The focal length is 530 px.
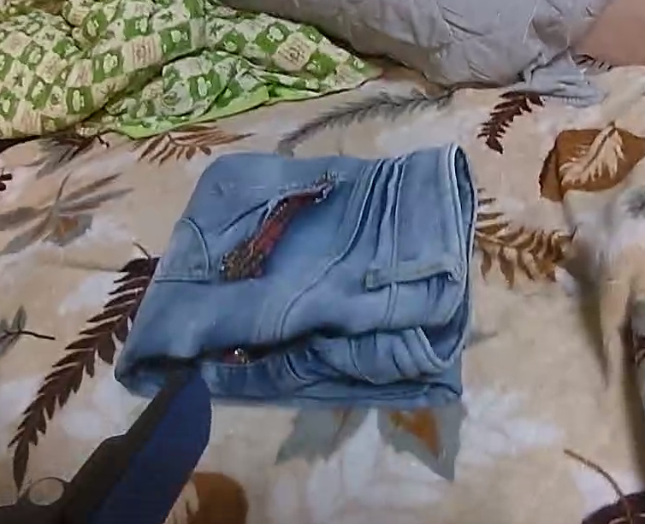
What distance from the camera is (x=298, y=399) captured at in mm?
309

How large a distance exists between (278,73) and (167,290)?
0.41 m

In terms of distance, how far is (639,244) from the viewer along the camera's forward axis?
0.28 metres

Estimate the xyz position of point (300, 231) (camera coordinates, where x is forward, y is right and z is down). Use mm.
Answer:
(337, -14, -19)

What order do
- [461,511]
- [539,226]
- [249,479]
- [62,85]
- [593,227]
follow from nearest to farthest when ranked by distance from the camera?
[461,511] → [249,479] → [593,227] → [539,226] → [62,85]

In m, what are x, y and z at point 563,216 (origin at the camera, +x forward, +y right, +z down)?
(0.390, 0.192, -0.035)

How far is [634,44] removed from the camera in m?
0.59

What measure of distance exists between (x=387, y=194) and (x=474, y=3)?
31.5cm

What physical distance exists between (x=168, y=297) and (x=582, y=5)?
1.864 feet

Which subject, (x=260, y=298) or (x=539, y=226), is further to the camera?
(x=539, y=226)

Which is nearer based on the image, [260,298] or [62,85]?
[260,298]

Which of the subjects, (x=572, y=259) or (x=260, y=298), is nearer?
(x=260, y=298)

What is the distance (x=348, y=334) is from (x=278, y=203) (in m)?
0.13

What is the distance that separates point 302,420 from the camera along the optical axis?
11.72 inches

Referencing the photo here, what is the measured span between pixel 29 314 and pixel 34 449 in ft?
0.42

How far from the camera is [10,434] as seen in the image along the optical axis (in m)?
0.31

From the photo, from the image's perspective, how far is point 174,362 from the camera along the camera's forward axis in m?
0.29

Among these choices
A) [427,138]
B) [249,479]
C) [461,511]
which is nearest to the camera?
[461,511]

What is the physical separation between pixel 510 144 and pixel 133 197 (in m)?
0.38

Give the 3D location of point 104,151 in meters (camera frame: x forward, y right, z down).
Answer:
(0.585, -0.266, -0.125)

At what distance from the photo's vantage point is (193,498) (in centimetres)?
26.9

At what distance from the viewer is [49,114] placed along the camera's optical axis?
60.9 cm

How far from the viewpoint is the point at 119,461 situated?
0.276 feet
